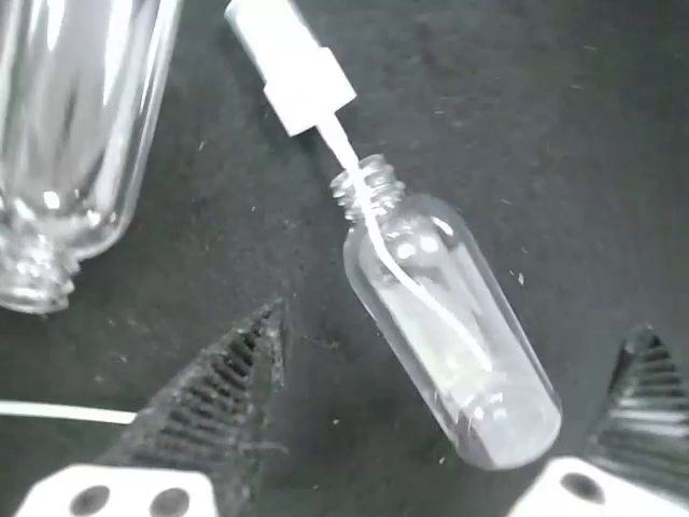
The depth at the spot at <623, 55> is 19.2cm.
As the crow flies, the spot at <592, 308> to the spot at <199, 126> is 17.4cm.
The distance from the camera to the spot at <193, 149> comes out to 15.7cm.
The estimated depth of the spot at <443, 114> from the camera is 17.7cm.
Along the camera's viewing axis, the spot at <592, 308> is 20.9cm out.
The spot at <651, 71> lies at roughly 19.7cm from the camera.
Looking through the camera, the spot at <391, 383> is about 19.1cm away.
